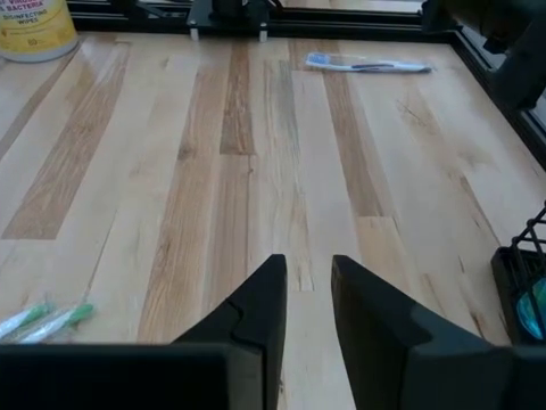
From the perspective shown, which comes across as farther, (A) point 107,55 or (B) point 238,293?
(A) point 107,55

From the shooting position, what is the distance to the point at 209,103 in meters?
0.46

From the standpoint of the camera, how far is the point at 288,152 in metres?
0.41

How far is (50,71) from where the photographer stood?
493 mm

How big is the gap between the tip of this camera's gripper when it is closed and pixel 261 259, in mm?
205

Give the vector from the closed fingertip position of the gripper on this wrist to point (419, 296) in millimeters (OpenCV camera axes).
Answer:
(106, 55, 186)

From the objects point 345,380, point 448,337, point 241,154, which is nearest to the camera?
point 448,337

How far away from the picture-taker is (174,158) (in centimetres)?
38.9

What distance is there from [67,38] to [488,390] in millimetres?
623

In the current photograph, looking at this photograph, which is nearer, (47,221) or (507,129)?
(47,221)

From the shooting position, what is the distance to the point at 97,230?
32.3 centimetres

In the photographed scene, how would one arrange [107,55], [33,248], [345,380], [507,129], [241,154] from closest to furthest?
[345,380] < [33,248] < [241,154] < [507,129] < [107,55]

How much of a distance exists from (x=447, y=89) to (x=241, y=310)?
536 millimetres

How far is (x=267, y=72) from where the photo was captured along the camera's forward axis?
0.52m

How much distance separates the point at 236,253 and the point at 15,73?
0.41 metres

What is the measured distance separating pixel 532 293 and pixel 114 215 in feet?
1.12

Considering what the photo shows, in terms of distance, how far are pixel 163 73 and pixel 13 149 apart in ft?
0.68

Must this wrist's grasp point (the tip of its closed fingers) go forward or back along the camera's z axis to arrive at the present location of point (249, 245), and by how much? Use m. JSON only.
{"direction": "forward", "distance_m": 0.211}

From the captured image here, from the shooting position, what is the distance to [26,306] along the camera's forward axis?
273 millimetres

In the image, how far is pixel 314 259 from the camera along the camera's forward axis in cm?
31.4

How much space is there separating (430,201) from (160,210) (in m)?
0.26

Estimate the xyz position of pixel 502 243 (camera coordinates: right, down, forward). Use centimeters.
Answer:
(21.0, 3.5, 33.5)

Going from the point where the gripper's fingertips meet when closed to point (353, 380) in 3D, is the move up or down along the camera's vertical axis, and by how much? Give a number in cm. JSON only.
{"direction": "down", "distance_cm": 2.2}

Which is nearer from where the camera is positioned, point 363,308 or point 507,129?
point 363,308

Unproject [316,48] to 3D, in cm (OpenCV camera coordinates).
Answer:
(6.8, -24.2, 57.1)

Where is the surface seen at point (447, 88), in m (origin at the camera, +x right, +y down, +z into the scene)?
(0.244, -0.163, 0.512)

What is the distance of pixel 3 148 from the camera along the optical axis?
0.39 meters
